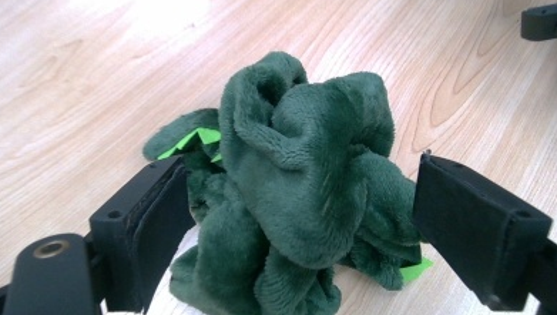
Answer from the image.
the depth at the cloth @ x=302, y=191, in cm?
11.9 cm.
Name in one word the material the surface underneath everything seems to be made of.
wood
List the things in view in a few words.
dark green plush item with bright green pieces, black gripper jaws, wooden surface
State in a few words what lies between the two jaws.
a crumpled dark green plush item
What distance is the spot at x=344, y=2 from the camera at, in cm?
28.6 cm.
